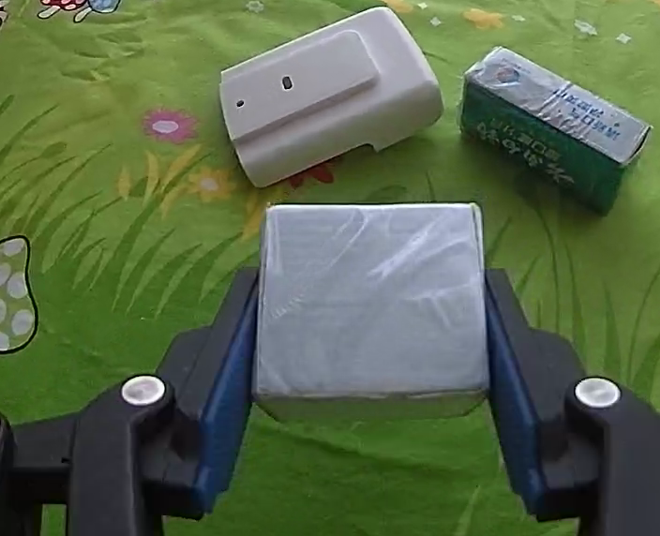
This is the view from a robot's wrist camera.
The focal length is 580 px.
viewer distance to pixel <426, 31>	25.8 centimeters
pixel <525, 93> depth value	19.0 centimeters
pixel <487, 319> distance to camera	10.4 centimeters
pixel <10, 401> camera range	18.0 centimeters
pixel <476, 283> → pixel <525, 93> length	11.4 centimeters
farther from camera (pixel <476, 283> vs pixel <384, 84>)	pixel <384, 84>
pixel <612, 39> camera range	24.8 centimeters
